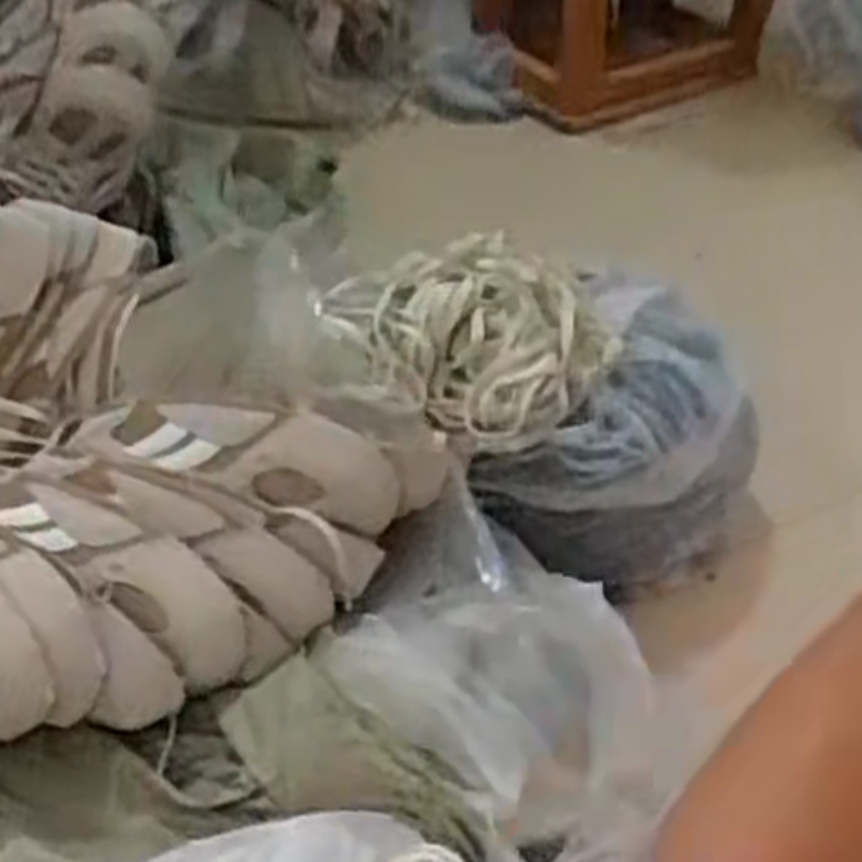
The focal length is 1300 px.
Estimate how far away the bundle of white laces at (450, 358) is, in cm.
89.4
